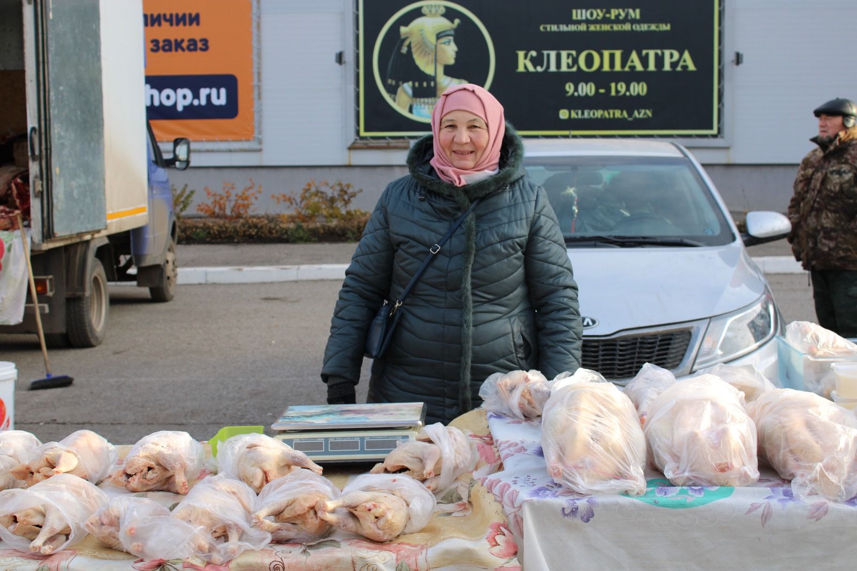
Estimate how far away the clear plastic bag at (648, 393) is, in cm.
228.3
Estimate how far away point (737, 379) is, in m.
2.318
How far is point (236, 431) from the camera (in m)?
2.500
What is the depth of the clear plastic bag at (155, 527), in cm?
177.5
